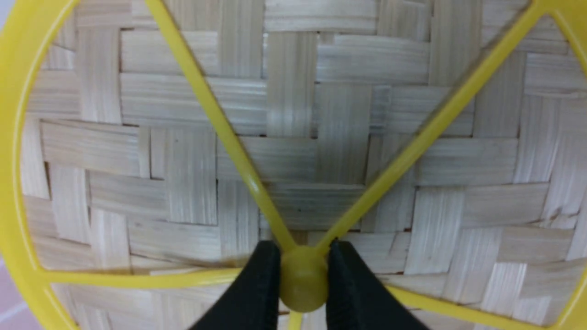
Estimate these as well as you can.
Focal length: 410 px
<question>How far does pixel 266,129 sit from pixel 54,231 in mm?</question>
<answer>80 mm</answer>
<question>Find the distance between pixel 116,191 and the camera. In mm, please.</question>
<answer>132 mm</answer>
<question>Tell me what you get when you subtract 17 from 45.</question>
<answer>28</answer>
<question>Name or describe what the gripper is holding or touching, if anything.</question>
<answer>A rounded yellow knob</answer>
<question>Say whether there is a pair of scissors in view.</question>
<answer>No, there isn't.</answer>
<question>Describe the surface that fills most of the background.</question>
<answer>Pale woven strips, like bamboo</answer>
